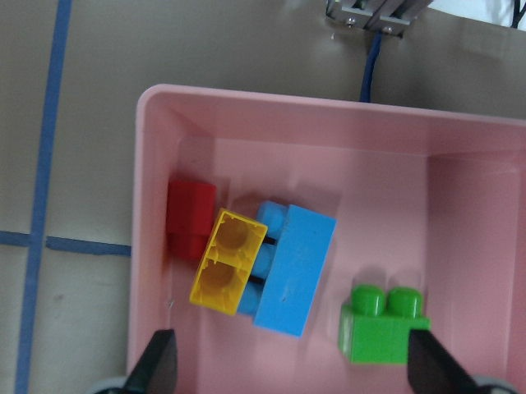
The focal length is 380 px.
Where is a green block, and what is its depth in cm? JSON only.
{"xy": [375, 326], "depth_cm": 31.5}
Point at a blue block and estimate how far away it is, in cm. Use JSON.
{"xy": [304, 231], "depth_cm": 29.7}
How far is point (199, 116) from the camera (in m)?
0.267
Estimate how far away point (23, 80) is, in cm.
31.5
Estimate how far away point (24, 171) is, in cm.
31.6
